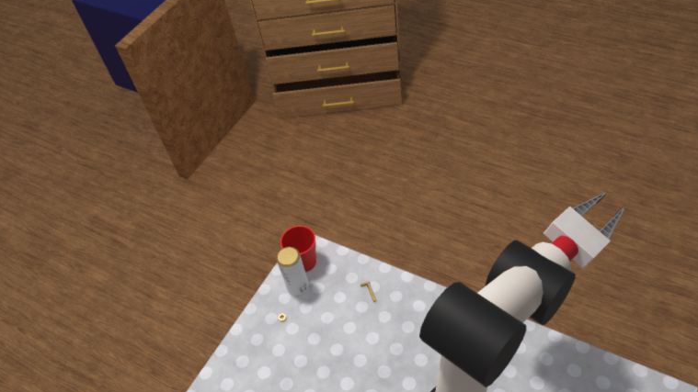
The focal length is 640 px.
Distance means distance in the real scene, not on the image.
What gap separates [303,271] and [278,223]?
1.338 metres

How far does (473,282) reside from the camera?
248.7cm

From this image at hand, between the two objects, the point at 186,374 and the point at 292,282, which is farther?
the point at 186,374

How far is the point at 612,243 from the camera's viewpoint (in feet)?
8.286

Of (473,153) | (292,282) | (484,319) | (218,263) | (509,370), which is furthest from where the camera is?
(473,153)

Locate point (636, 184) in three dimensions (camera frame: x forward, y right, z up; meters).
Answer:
(2.690, 1.208, 0.046)

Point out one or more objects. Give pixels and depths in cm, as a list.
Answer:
- can (292, 271): 141.9 cm
- cup (302, 242): 155.2 cm

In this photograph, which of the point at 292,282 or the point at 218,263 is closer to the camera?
the point at 292,282

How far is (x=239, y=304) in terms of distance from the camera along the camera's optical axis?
100.05 inches

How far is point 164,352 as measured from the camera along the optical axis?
2444 mm

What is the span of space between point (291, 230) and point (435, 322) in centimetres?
64.6

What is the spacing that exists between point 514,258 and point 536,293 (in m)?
0.082

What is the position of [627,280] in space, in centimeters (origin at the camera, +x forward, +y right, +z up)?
(241.8, 105.1, -31.9)

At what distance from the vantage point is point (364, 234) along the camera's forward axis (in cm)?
268.6

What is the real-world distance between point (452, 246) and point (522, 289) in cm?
156.4

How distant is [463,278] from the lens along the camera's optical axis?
2.501 metres

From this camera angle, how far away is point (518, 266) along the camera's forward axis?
44.08 inches

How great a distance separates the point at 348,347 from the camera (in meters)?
1.409
